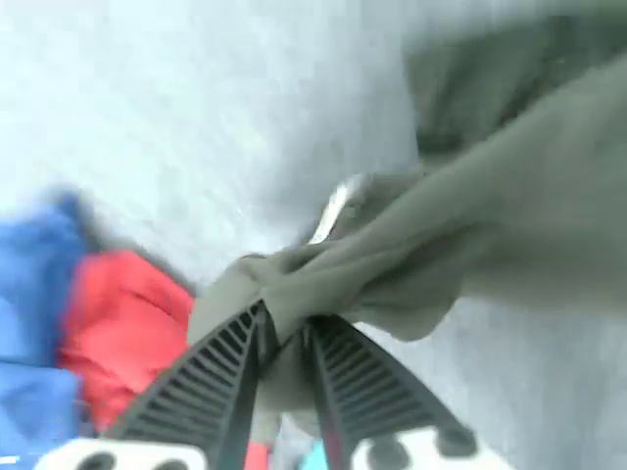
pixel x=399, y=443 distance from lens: 7.5 cm
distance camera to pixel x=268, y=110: 26.3 cm
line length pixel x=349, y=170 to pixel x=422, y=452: 19.9 cm
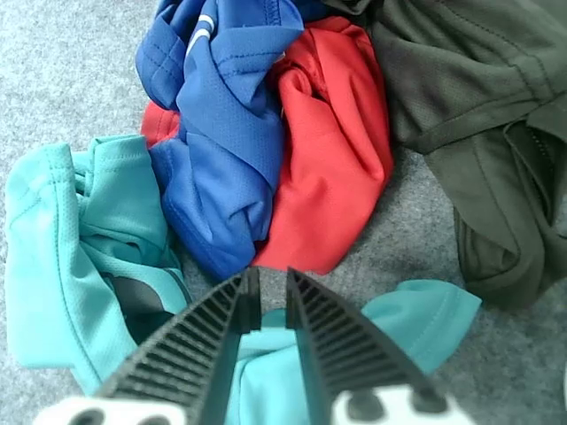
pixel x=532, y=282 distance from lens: 17.9 cm
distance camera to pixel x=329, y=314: 10.6 cm
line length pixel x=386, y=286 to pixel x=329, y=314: 11.8 cm
